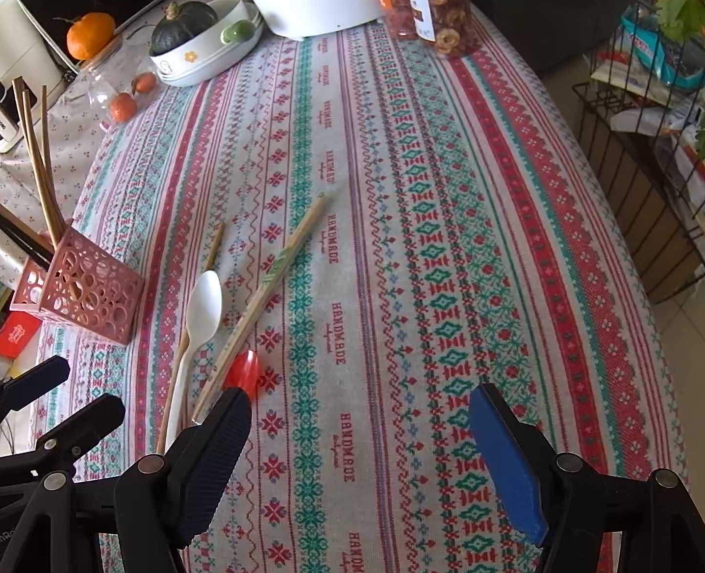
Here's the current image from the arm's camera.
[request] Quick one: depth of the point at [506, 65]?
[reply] From where the picture was taken, the point at [506, 65] is about 11.3 in away.
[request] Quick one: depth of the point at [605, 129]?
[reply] From where the picture was taken, the point at [605, 129] is about 13.9 in away.
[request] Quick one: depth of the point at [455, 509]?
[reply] From where the picture was taken, the point at [455, 509] is about 6.3 in away.
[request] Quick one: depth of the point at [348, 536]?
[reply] From where the picture was taken, the point at [348, 536] is about 6.6 in away.
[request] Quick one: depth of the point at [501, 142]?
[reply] From where the picture was taken, the point at [501, 142] is about 9.9 in away.
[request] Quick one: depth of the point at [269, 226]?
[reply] From where the picture was taken, the point at [269, 226] is about 11.0 in away.
